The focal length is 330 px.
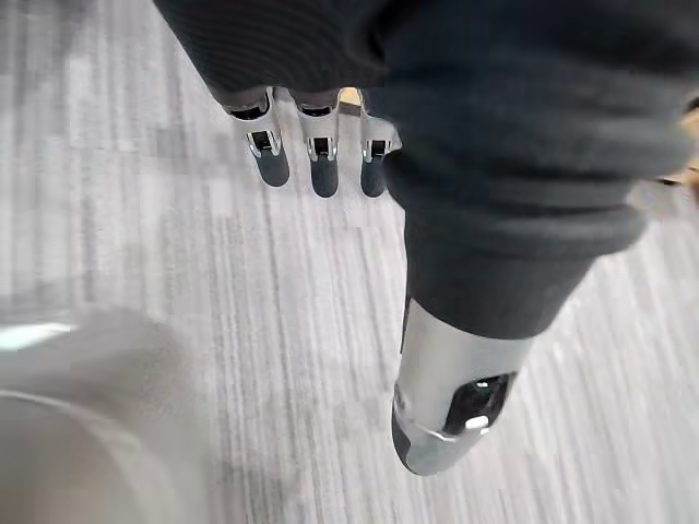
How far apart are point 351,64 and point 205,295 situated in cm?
53.6

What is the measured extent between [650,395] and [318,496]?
3.245ft

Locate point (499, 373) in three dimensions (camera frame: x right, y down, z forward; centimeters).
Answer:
(3.5, 2.6, 8.4)

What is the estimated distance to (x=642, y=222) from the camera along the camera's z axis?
0.214 ft

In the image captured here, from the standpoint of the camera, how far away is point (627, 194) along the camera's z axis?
0.201ft

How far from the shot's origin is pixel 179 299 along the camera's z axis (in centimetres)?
51.9

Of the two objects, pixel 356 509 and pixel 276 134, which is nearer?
pixel 276 134

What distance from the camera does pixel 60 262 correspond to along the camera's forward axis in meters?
0.47

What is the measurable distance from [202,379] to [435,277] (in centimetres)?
52.3

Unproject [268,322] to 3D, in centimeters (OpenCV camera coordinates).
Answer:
(-15.8, 8.7, 57.2)

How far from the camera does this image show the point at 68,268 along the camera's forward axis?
468mm

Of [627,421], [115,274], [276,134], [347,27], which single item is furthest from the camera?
[627,421]

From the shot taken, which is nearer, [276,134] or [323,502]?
[276,134]

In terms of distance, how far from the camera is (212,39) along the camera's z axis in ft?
0.24

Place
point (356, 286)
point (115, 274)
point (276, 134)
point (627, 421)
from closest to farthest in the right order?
point (276, 134) → point (115, 274) → point (356, 286) → point (627, 421)

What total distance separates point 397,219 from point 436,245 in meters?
0.66

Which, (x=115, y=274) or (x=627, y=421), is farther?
(x=627, y=421)

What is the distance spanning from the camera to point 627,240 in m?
0.06

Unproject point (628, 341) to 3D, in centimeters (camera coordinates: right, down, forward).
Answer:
(77.8, 20.0, 95.8)

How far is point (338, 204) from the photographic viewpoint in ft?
2.22

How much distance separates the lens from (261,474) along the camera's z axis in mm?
509

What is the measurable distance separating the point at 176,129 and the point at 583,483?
116.5cm

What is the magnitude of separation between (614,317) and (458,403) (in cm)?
112.4
